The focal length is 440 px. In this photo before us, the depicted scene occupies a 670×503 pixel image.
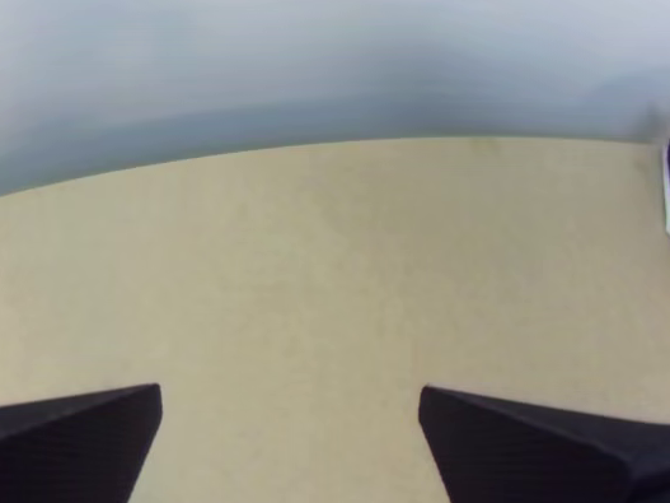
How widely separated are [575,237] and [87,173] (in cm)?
65.8

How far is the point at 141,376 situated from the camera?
1.090 ft

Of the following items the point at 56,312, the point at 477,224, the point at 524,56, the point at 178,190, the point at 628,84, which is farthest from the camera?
the point at 628,84

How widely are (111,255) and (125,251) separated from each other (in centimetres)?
1.4

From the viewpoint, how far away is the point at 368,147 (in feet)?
1.506

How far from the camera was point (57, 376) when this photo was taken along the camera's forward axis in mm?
316

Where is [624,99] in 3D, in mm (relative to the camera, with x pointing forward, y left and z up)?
(666, -556, 295)

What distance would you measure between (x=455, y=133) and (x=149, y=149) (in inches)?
18.81

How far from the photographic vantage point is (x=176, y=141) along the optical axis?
56.4cm

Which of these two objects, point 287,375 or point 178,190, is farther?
point 178,190

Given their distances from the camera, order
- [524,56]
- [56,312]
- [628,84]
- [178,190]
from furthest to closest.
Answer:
[628,84] > [524,56] > [178,190] > [56,312]

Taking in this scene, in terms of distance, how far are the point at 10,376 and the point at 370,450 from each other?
0.332 meters

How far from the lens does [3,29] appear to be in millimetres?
308

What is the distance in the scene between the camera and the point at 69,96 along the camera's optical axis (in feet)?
1.399

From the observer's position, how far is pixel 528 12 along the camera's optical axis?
0.461 m

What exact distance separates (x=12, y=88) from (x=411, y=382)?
534mm

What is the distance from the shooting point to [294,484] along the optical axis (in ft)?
1.061

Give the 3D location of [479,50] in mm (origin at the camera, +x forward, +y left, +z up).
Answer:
(522, -198, 269)

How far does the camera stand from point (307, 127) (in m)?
0.610

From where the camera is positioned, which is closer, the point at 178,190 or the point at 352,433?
the point at 352,433

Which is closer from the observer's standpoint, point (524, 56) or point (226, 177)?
point (226, 177)

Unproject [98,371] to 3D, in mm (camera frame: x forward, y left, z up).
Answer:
(325, 201, -101)

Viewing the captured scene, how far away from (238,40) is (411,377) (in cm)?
39.0
